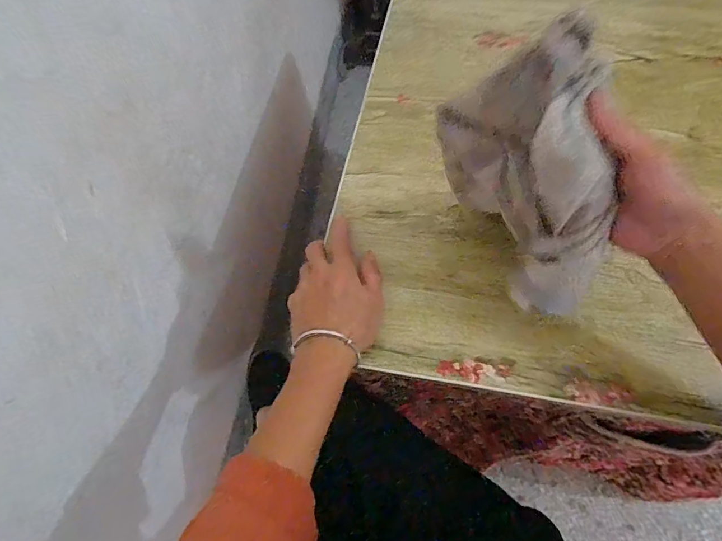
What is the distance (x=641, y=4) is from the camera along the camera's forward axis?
1.982ft

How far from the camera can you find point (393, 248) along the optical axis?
437 mm

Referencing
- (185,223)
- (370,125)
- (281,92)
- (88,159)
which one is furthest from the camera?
(281,92)

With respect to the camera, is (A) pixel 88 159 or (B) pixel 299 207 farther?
(B) pixel 299 207

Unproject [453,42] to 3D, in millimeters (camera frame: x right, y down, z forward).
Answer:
(129, -316, 564)

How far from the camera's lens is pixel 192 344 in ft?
2.219

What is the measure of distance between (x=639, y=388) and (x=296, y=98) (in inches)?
39.03

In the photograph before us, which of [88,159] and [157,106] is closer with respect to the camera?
[88,159]

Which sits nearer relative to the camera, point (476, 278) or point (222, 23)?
point (476, 278)

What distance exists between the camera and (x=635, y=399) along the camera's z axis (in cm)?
35.1

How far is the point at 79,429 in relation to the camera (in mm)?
471

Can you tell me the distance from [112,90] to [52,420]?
340mm

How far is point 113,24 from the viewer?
1.449ft

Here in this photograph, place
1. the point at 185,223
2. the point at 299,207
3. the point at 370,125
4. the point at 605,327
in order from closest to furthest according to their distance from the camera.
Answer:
the point at 605,327 < the point at 370,125 < the point at 185,223 < the point at 299,207

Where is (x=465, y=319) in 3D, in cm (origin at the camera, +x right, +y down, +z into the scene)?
(10.1, 4.7, 39.7)

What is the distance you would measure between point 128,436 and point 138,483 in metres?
0.080

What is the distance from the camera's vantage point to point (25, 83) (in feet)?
1.170

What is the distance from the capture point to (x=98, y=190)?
1.490 feet

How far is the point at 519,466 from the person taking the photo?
0.944 meters

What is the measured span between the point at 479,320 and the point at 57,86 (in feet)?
1.433

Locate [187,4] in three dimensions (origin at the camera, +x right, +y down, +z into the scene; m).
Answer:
(-0.229, -0.356, 0.565)

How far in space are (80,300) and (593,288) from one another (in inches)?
20.34

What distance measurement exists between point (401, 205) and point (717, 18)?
587 mm
